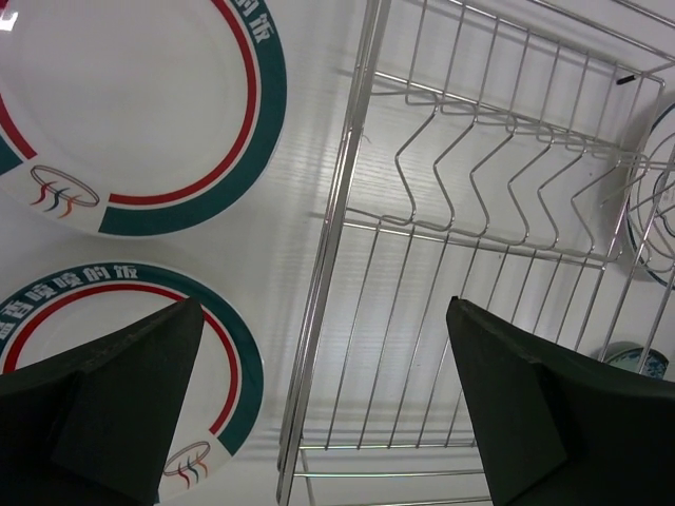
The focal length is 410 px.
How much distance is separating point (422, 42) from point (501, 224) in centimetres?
16.8

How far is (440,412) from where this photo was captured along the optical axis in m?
0.404

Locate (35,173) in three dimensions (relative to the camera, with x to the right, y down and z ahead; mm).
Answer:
(-192, -50, 256)

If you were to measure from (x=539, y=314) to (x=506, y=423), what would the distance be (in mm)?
349

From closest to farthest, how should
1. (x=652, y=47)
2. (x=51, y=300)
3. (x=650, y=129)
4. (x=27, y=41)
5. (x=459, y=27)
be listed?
(x=27, y=41), (x=51, y=300), (x=459, y=27), (x=652, y=47), (x=650, y=129)

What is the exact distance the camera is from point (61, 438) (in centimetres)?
7.3

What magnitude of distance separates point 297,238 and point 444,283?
0.458 ft

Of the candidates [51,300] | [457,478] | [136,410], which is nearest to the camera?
[136,410]

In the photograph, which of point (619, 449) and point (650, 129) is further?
point (650, 129)

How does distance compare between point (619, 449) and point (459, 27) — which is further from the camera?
point (459, 27)

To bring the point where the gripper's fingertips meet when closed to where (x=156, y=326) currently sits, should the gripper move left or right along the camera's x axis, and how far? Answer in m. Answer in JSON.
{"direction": "left", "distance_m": 0.043}

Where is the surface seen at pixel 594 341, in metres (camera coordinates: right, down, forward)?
(0.272, 0.094, 0.440)

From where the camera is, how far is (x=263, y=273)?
324 millimetres

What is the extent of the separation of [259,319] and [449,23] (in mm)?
275

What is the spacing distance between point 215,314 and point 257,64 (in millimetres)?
180

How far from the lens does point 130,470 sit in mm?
97

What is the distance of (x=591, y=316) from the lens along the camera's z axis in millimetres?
430

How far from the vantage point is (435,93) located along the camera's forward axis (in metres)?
0.325

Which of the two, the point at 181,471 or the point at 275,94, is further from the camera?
the point at 181,471

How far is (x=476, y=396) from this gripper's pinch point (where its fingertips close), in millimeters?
60

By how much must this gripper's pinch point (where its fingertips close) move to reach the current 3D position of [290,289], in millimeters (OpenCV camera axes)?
(-34, 10, 184)

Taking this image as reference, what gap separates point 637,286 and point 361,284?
12.35 inches

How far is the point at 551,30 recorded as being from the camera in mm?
341

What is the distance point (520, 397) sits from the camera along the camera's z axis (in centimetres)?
8.9

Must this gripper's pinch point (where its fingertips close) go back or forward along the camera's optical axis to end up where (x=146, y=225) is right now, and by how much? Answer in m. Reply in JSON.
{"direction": "forward", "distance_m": 0.129}

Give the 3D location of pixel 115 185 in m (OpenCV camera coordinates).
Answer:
(-0.152, -0.046, 0.276)

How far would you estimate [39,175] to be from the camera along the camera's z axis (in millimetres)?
258
